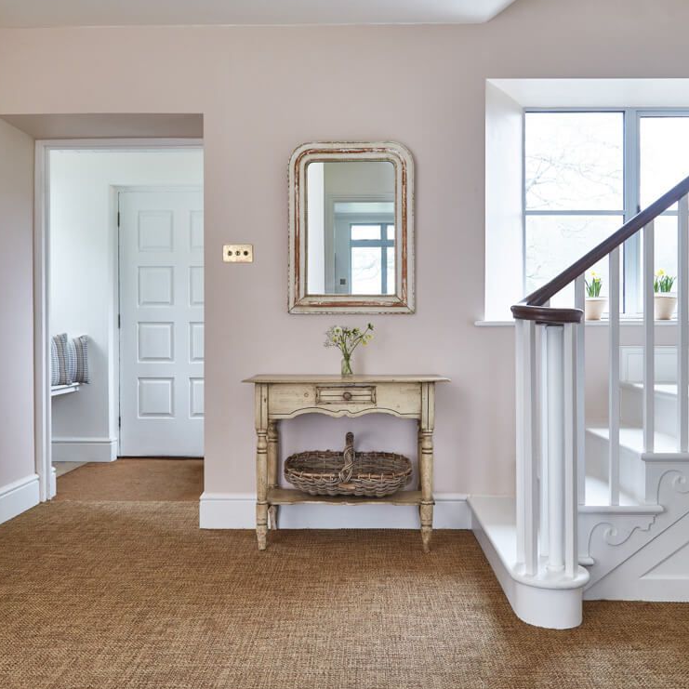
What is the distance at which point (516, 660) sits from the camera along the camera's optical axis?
176 centimetres

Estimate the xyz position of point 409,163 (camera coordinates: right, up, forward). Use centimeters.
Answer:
(31, 85, 296)

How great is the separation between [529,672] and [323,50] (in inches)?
106

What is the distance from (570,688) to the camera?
162cm

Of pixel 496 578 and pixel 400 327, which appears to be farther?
pixel 400 327

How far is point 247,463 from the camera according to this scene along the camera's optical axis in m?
3.05

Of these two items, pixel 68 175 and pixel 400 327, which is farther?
pixel 68 175

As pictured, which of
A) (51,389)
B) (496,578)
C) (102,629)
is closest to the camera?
(102,629)

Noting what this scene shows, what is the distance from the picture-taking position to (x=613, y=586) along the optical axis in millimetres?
2151

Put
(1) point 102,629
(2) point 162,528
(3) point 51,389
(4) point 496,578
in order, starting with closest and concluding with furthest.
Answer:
(1) point 102,629, (4) point 496,578, (2) point 162,528, (3) point 51,389

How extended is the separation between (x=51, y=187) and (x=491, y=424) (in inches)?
139

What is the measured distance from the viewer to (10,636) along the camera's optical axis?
1.92 m

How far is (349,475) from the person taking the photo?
2.66 meters

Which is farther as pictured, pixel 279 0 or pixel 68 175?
pixel 68 175

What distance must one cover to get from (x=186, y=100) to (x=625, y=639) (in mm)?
2825

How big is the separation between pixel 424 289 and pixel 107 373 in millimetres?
2579

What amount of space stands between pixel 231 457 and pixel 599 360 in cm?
185

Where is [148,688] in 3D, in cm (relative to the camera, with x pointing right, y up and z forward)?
(-51, -89, 163)

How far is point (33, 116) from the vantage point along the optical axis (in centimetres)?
307

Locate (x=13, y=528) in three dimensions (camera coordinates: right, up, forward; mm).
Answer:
(-1565, -870, 2992)

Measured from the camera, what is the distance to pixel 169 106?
301 centimetres

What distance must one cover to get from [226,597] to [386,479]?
2.63 feet

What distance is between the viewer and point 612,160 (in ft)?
11.2
